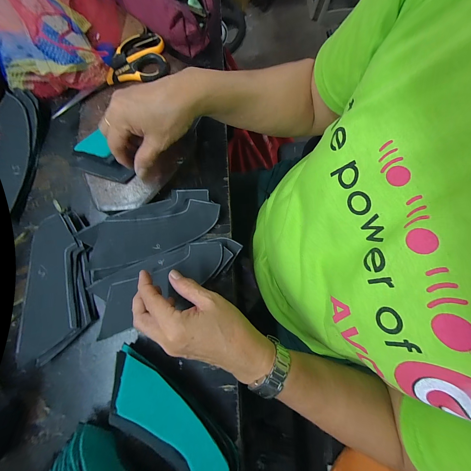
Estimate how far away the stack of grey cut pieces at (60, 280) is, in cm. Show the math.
Edges: (66, 210), (42, 365)
True size ≈ 20.8 cm
Apparent size = √((66 - 42)² + (365 - 210)²) = 157 px
Focal length ≈ 220 px
Distance from the camera = focal length · true size / apparent size = 220 · 20.8 / 157 = 29.1 cm
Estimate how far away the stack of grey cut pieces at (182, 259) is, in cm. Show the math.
Edges: (102, 301), (241, 247)
True size ≈ 20.5 cm
Apparent size = √((241 - 102)² + (301 - 247)²) = 149 px
Distance from the camera = focal length · true size / apparent size = 220 · 20.5 / 149 = 30.3 cm
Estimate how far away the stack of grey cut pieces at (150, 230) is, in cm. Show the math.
Edges: (89, 259), (220, 206)
True size ≈ 20.0 cm
Apparent size = √((220 - 89)² + (259 - 206)²) = 141 px
Distance from the camera = focal length · true size / apparent size = 220 · 20.0 / 141 = 31.2 cm
